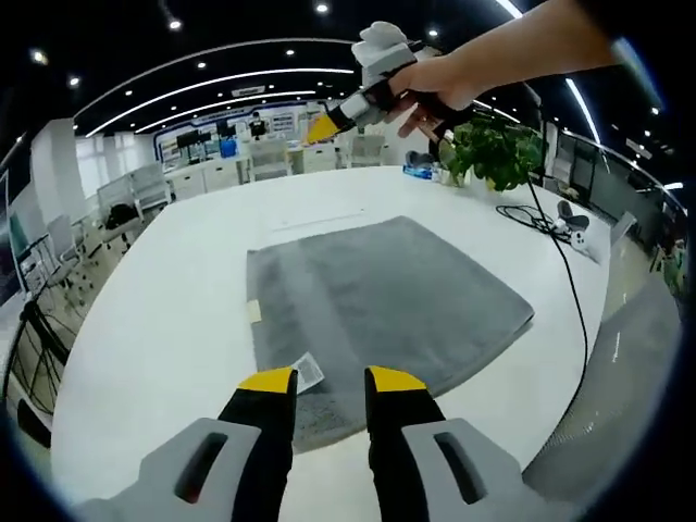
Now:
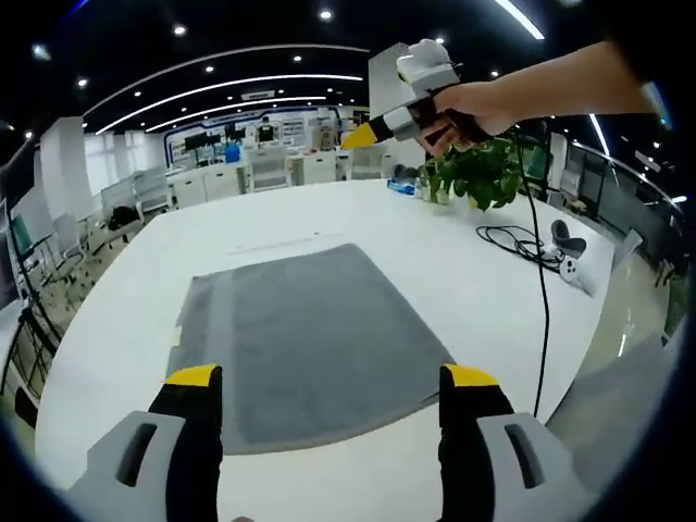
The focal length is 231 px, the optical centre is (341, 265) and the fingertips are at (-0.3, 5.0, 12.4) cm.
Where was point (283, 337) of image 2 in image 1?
[383, 295]
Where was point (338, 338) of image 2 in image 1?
[434, 292]
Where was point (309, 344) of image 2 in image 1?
[411, 298]
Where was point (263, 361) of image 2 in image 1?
[375, 319]
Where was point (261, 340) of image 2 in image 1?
[361, 302]
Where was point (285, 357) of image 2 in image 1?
[394, 312]
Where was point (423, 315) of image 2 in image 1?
[493, 273]
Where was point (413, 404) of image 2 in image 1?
[510, 336]
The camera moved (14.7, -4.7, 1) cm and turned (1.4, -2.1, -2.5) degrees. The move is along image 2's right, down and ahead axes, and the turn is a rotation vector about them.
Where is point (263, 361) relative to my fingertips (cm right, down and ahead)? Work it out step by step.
In image 1: (375, 319)
Lens distortion: too large to triangulate
Estimated depth: about 26.3 cm
Right of the camera: about -9.8 cm
Down from the camera: about 12.2 cm
From the fingertips = (right, down, depth) - fingertips = (-9.8, 12.2, 26.3) - (-0.3, 5.0, 12.4) = (-9.5, 7.2, 13.9) cm
Between the fingers? no
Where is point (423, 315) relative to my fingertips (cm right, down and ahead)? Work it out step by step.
In image 1: (493, 273)
Lens distortion: too large to triangulate
Estimated depth: about 33.1 cm
Right of the camera: about 12.6 cm
Down from the camera: about 7.7 cm
From the fingertips = (right, down, depth) - fingertips = (12.6, 7.7, 33.1) - (-0.3, 5.0, 12.4) = (12.9, 2.7, 20.7) cm
Between the fingers? no
